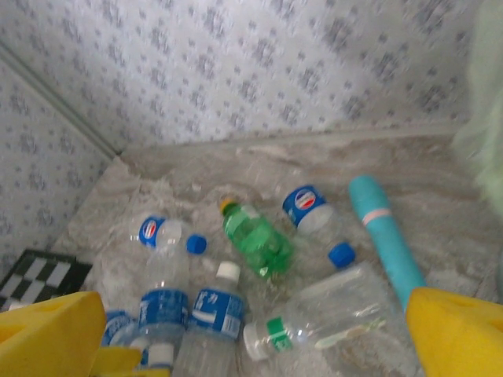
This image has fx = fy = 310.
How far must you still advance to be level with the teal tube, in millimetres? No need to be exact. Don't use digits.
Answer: Two hundred forty millimetres.
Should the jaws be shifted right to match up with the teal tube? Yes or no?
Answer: Yes.
